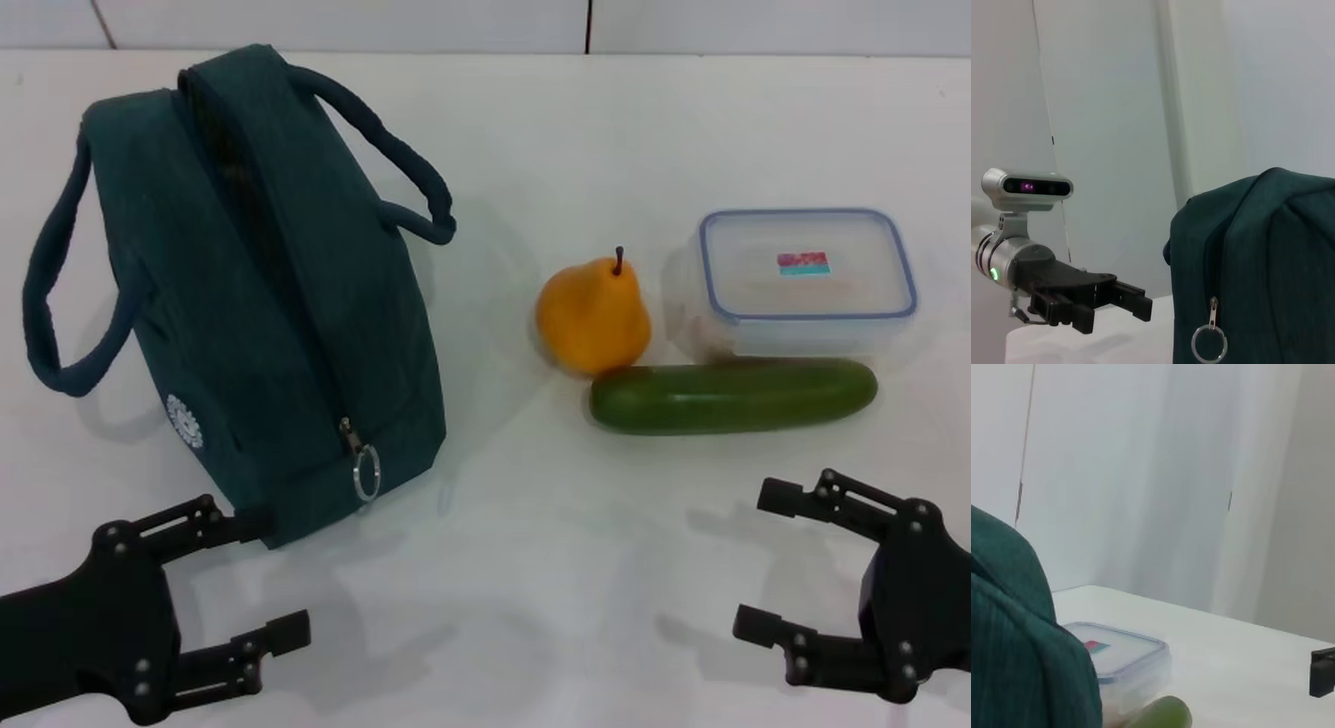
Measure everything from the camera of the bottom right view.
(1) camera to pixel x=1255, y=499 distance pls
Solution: Approx. 149.9 centimetres.
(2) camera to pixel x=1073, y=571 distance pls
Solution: Approx. 94.7 centimetres.
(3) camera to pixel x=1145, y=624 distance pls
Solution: Approx. 85.2 centimetres.
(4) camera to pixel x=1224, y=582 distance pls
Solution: Approx. 146.2 centimetres.
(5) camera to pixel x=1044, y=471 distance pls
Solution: Approx. 83.2 centimetres.
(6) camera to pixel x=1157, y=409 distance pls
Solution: Approx. 103.7 centimetres.
